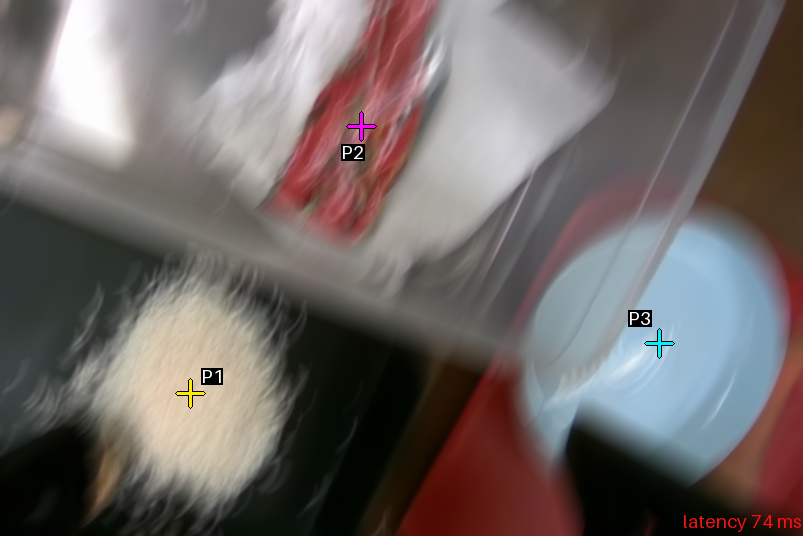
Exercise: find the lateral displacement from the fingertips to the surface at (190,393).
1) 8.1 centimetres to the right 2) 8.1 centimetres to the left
2

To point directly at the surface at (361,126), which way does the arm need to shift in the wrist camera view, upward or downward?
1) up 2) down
1

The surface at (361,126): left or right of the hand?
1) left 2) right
2

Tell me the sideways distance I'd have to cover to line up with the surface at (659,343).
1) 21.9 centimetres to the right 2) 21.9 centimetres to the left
1

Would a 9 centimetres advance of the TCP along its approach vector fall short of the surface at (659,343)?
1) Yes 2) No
1

